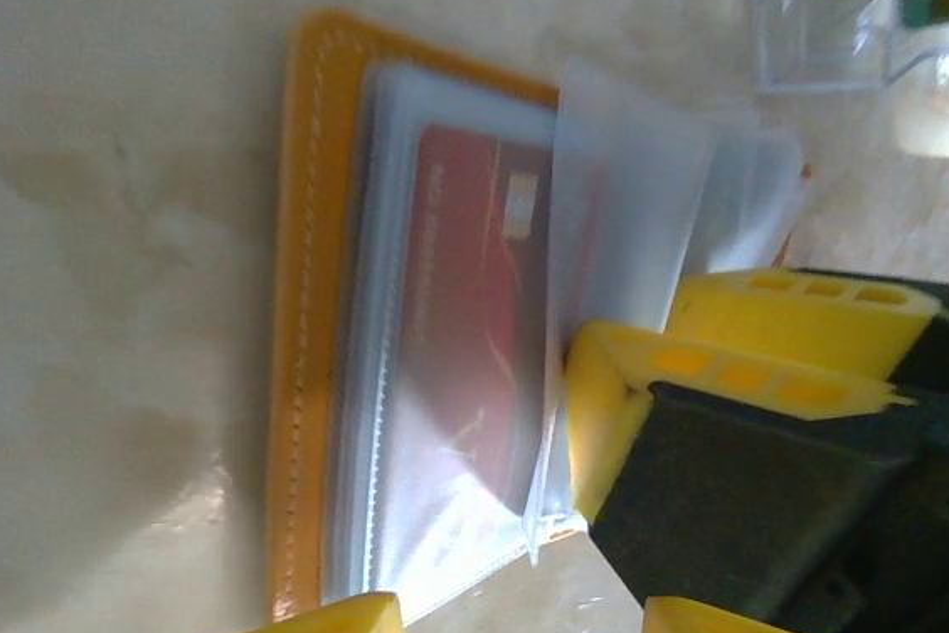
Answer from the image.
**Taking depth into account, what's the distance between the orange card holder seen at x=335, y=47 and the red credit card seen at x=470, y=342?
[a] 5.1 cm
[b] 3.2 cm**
a

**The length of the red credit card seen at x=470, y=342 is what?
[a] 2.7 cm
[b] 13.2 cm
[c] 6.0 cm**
c

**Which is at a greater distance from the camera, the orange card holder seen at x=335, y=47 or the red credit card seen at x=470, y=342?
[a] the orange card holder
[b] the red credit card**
b

